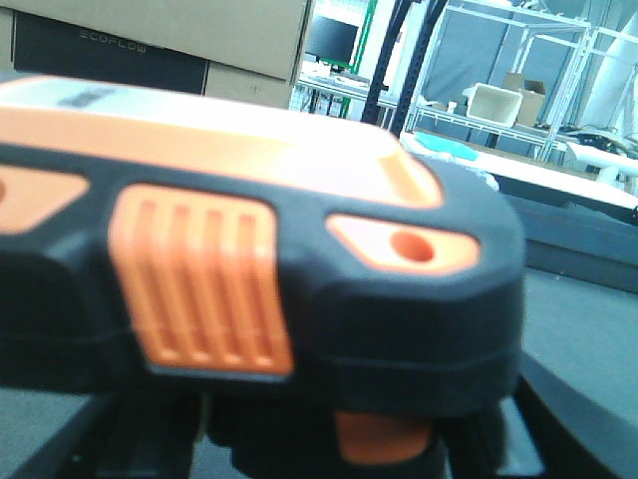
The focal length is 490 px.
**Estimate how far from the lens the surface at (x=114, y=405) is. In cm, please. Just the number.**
9.1

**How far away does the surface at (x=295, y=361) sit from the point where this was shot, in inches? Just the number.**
2.5

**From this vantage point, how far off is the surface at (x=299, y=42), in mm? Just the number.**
654

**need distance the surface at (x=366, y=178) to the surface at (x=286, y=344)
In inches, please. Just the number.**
1.0

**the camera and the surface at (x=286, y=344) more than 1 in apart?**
yes

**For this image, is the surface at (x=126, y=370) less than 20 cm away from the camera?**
yes

